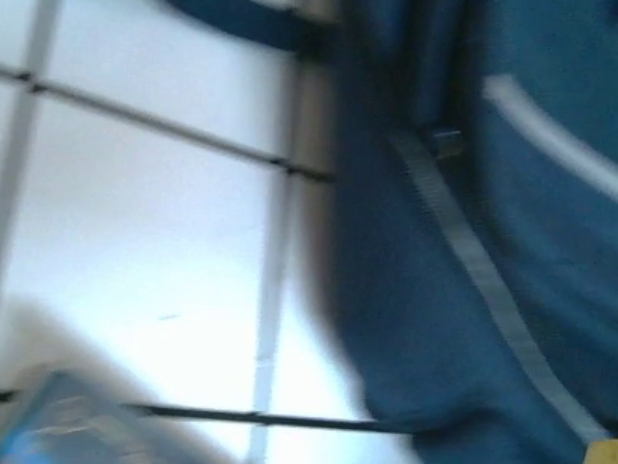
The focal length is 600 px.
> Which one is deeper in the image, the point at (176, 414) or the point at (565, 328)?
point at (565, 328)
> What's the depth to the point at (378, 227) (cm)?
21.2
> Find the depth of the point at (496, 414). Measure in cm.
21.3
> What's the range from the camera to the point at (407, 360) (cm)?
21.3
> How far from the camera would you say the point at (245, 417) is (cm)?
21.5
